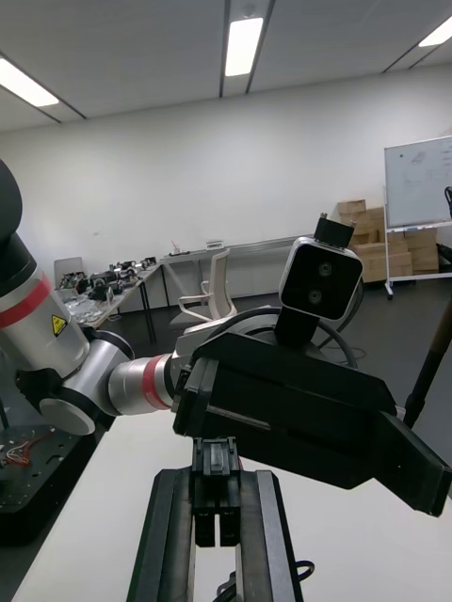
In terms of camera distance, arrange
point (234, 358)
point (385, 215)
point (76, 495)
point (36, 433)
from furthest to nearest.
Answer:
point (385, 215)
point (36, 433)
point (76, 495)
point (234, 358)

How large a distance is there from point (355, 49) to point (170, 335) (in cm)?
355.5

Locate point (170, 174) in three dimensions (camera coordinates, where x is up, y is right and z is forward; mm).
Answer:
(1660, -648, 4802)

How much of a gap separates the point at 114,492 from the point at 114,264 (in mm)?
4533

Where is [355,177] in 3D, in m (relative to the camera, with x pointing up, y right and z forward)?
(1.595, 1.718, 4.704)

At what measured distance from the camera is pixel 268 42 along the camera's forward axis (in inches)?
136.18

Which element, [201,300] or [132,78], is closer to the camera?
[201,300]

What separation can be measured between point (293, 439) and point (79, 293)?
3343 millimetres

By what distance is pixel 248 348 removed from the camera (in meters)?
0.207

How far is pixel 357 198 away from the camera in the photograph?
15.495ft

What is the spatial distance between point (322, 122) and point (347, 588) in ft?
16.348

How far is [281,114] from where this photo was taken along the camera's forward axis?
459.0 cm

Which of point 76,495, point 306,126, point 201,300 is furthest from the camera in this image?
point 306,126

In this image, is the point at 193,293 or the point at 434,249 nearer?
the point at 434,249

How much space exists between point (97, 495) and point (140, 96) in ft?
14.983

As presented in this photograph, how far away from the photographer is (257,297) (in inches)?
193.06

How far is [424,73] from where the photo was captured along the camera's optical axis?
14.515ft

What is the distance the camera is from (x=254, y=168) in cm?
473.4

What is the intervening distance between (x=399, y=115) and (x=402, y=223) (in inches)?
59.72

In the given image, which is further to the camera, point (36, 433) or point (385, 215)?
point (385, 215)

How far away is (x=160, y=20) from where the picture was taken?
2.896m

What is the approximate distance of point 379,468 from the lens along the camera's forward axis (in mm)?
187

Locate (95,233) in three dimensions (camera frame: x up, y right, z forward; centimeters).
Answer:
(92.4, -169.1, 499.1)
